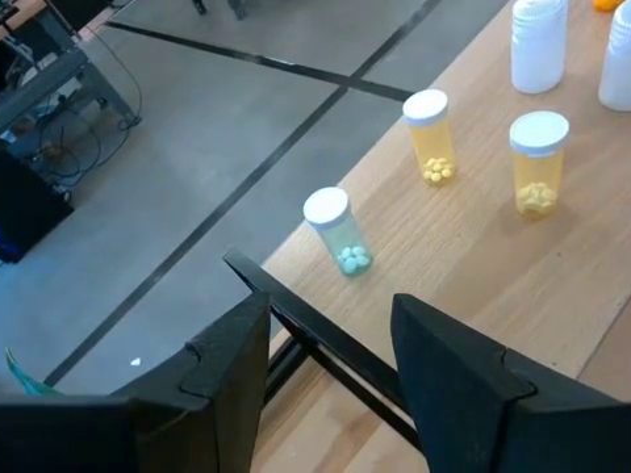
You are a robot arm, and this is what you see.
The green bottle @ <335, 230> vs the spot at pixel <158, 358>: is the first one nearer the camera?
Yes

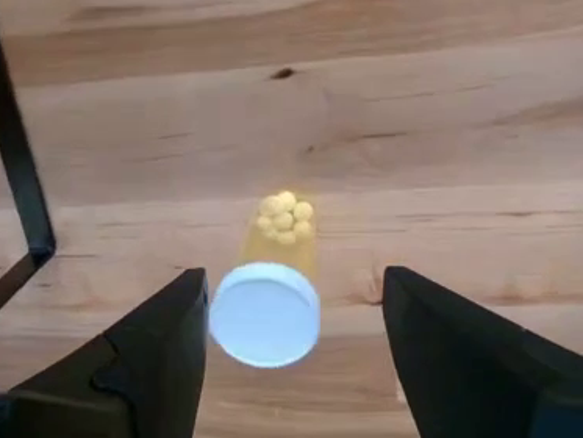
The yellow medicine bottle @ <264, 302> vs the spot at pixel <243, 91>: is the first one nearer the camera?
Yes

